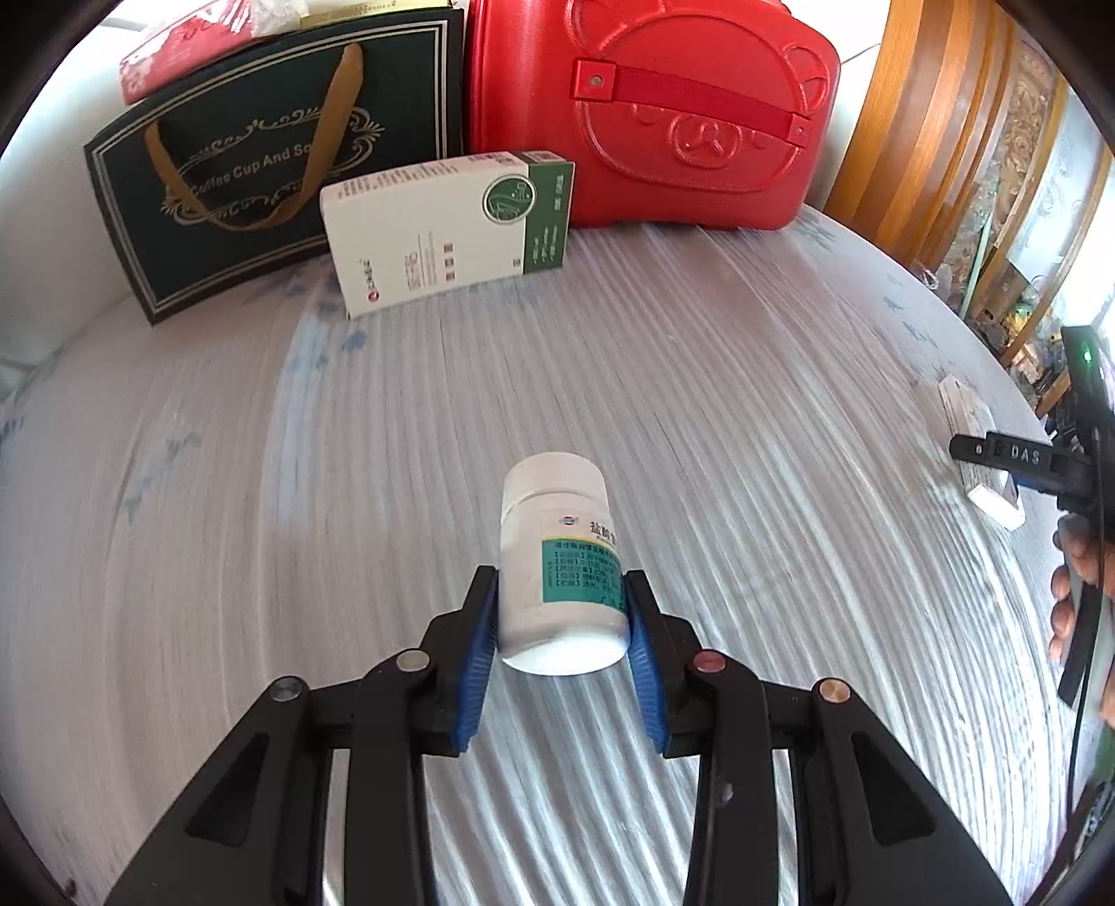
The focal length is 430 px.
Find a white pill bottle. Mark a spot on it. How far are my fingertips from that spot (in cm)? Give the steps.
Where the fingertips would meet: pixel (554, 583), depth: about 13.1 cm
White pill bottle: pixel (563, 615), depth: about 9.2 cm
Forward = object depth - fingertip depth = 9.2 - 13.1 = -3.9 cm
Right of the fingertips: about 0.2 cm
Down from the fingertips: about -0.3 cm
Distance = sqrt(forward^2 + right^2 + down^2) = sqrt((-3.9)^2 + 0.2^2 + (-0.3)^2) = 3.9 cm
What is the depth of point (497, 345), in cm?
20.9
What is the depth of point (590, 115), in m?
0.20
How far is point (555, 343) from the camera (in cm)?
21.3
